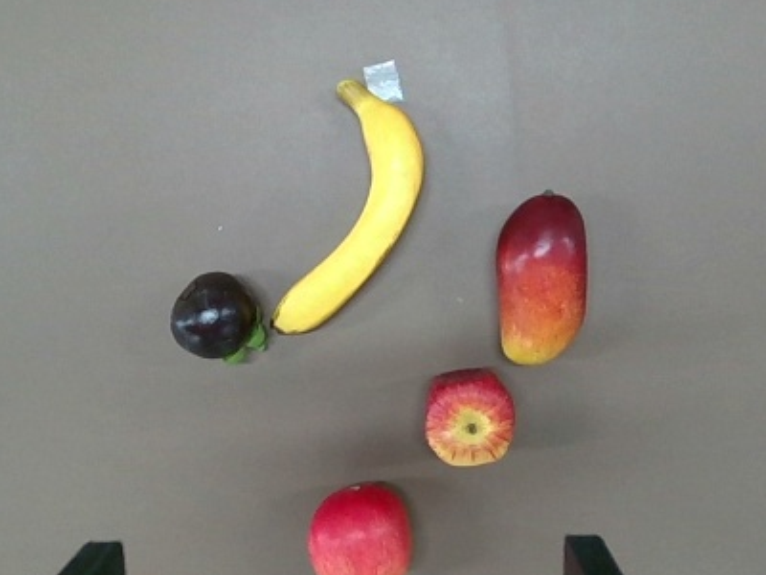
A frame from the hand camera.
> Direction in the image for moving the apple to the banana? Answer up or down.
Up.
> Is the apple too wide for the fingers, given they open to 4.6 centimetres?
Yes.
